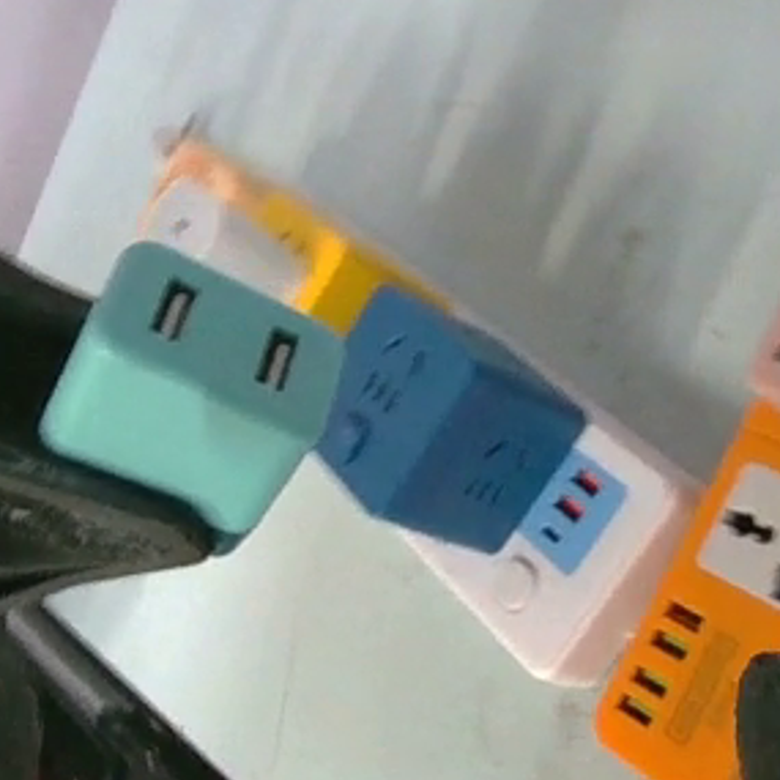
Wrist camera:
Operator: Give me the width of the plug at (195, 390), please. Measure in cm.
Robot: 3.9
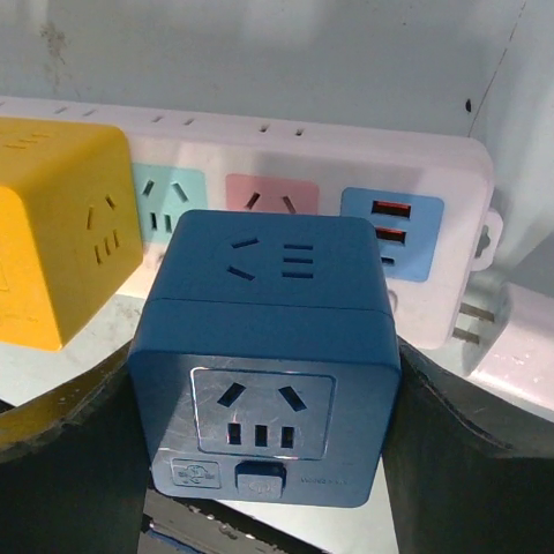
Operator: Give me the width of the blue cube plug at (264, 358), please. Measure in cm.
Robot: 5.4
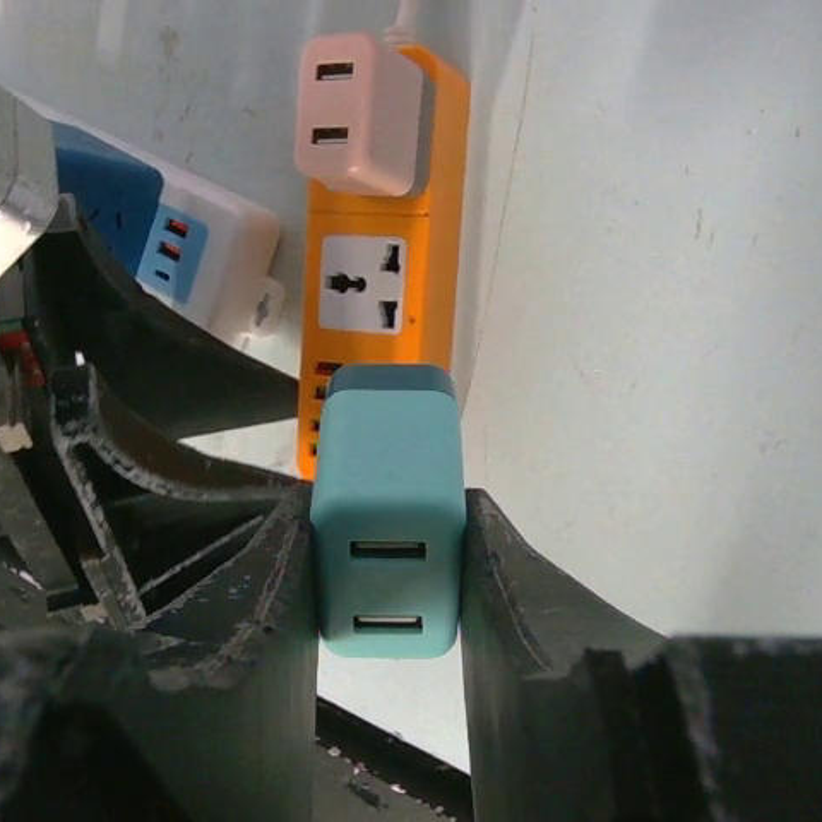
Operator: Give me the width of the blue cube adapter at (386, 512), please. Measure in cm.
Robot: 2.5
